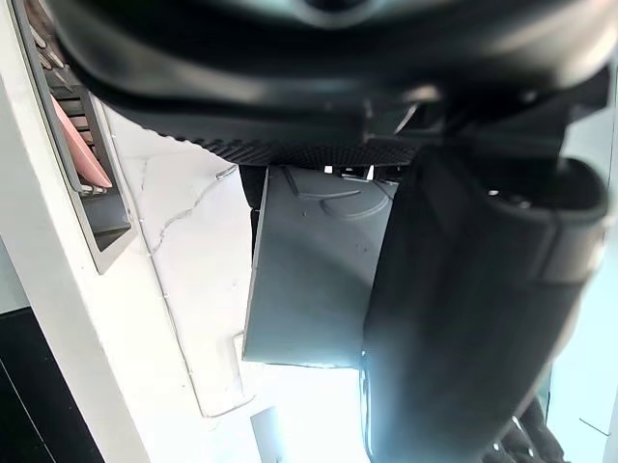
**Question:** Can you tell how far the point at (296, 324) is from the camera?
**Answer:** approximately 0.081 m

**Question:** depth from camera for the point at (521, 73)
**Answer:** approximately 0.044 m

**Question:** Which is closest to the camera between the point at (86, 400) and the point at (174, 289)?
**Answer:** the point at (86, 400)

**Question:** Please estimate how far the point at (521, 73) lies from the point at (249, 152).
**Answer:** approximately 0.057 m

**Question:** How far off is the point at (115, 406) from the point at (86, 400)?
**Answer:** approximately 0.028 m

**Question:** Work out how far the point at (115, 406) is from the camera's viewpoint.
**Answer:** approximately 0.300 m

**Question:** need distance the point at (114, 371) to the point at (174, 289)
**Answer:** approximately 0.567 m

